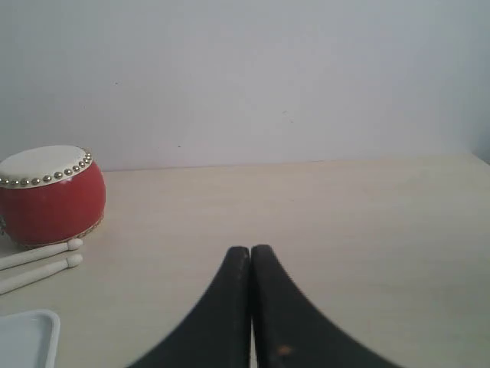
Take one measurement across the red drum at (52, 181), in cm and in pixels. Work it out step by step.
Physical span ≈ 13.9 cm
Endpoints: (52, 146), (52, 243)
Span in the image = 243 - 146 = 97 px
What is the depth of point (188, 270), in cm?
45.1
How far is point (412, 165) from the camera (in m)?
0.69
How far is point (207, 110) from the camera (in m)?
0.66
